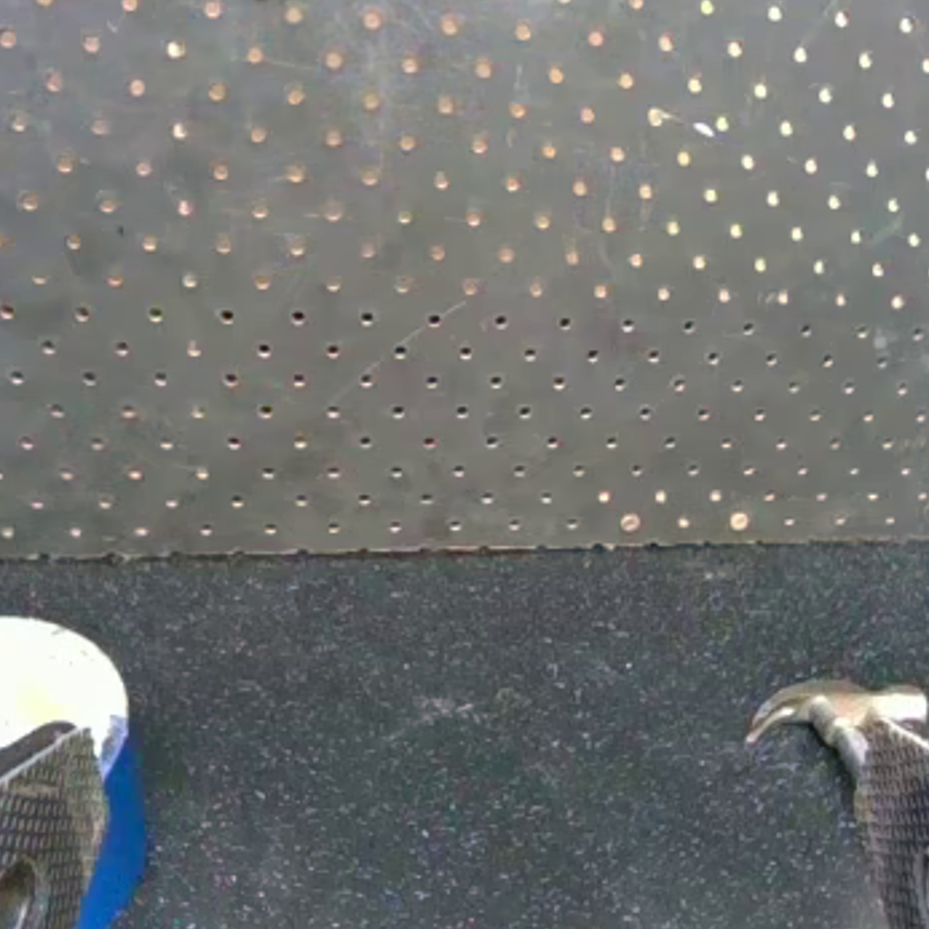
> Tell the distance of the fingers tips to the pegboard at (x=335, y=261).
249 mm
